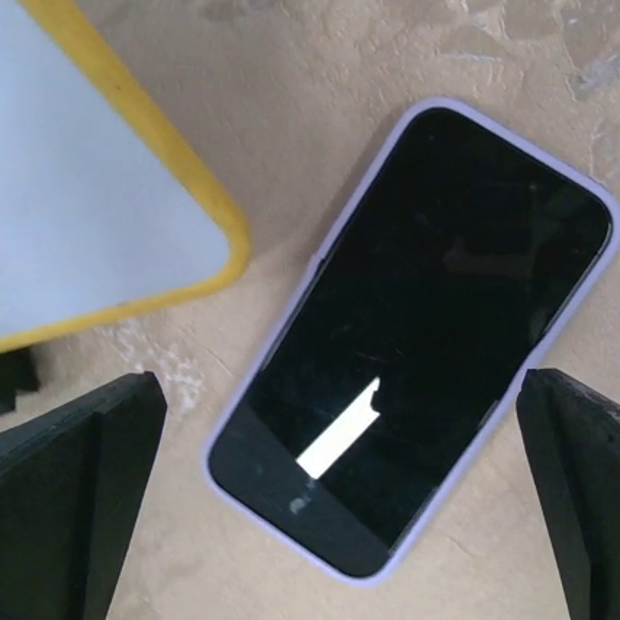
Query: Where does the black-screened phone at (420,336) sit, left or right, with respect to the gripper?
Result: right
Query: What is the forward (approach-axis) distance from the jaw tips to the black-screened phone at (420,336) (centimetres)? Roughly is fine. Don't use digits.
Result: four centimetres
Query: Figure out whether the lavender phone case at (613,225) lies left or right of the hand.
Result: right
